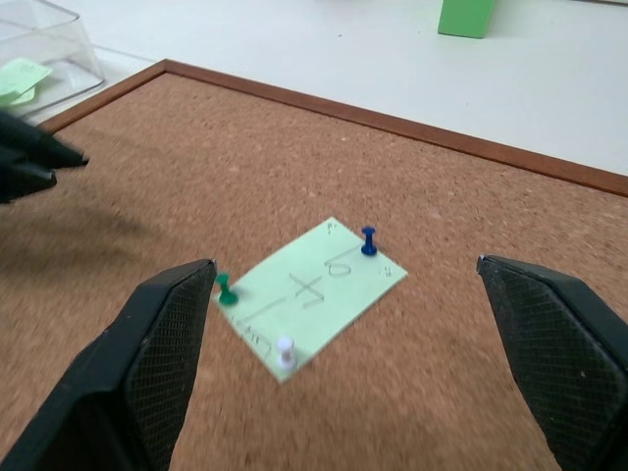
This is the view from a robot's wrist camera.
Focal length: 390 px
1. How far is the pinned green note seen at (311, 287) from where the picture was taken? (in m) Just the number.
0.170
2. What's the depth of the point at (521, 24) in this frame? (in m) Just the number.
0.393
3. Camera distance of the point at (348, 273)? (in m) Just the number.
0.176
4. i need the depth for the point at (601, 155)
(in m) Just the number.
0.244
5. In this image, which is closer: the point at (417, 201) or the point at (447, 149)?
point at (417, 201)
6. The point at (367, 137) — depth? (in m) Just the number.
0.252
